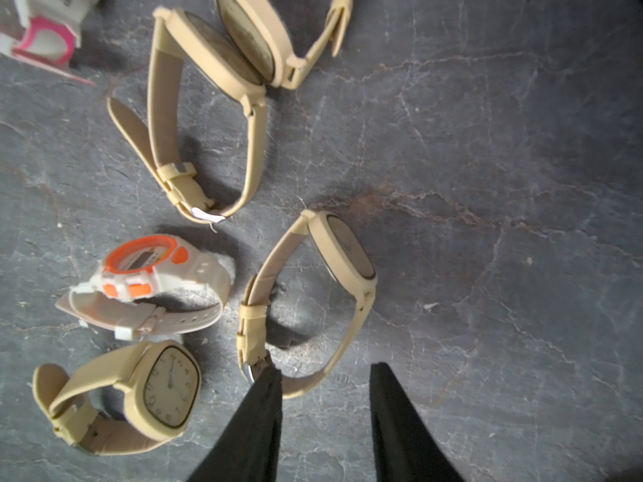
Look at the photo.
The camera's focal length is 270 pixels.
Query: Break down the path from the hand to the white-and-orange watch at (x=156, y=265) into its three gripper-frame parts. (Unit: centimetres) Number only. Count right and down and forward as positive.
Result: [-6.5, -3.1, 2.5]
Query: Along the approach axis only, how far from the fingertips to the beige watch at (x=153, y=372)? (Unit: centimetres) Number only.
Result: 1.5
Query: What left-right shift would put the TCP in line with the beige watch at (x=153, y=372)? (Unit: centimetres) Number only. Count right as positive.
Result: -7.3
